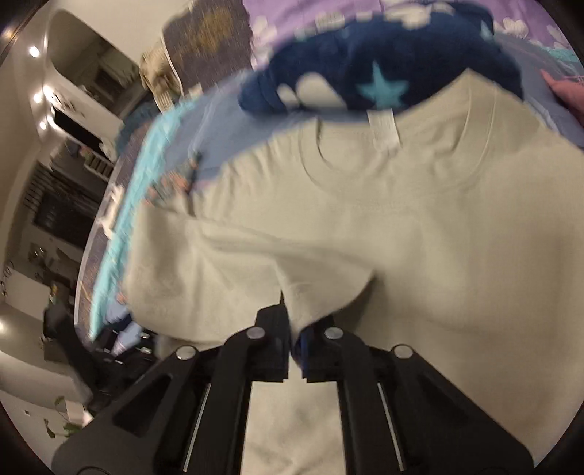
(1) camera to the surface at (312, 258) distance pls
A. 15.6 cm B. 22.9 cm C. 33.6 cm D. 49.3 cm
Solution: A
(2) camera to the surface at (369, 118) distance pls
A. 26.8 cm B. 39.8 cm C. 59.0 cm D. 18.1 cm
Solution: D
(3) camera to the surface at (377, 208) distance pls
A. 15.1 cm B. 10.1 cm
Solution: A
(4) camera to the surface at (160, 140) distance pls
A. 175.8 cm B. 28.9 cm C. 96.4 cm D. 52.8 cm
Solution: D
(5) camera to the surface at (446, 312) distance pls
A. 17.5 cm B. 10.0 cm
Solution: B
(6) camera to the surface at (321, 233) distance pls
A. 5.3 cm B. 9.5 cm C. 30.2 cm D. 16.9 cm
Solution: D
